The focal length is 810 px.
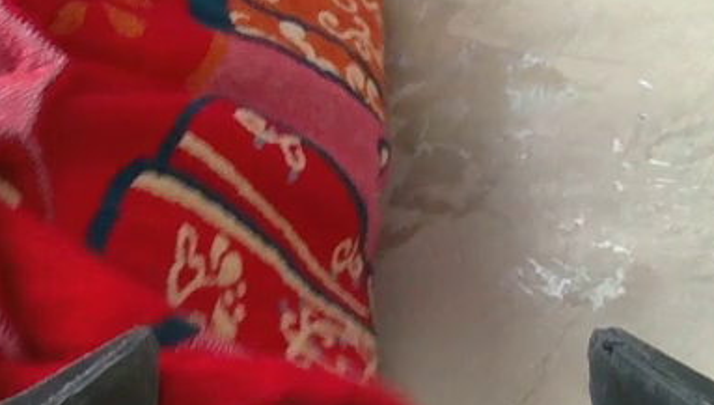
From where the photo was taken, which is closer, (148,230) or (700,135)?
(148,230)

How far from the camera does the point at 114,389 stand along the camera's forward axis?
12.3 centimetres

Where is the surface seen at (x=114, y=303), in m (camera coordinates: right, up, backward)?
(-0.051, -0.021, -0.171)

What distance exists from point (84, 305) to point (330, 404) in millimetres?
55

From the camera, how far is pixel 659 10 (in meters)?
0.311

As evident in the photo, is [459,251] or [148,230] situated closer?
[148,230]

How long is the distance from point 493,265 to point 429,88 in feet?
0.292

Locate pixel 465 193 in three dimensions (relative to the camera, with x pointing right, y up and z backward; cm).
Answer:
(4.5, 0.4, -33.5)

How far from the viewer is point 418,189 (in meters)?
0.349

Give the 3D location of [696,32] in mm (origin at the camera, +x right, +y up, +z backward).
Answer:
(127, 63, -299)

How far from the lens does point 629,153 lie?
0.986 ft

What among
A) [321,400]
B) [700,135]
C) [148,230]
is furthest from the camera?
[700,135]

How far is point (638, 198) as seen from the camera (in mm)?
294

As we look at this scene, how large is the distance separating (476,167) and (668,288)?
0.307 ft

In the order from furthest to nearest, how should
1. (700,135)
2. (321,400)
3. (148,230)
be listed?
1. (700,135)
2. (148,230)
3. (321,400)

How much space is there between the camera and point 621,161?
0.302m

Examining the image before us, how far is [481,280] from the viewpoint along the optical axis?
320mm

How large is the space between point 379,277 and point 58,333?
19.6 cm

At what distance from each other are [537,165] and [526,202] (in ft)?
0.052

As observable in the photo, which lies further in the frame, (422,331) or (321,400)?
(422,331)

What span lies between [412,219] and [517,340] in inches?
2.83

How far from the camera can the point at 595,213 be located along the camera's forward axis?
301mm

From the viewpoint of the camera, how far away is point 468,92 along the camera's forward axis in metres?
0.349
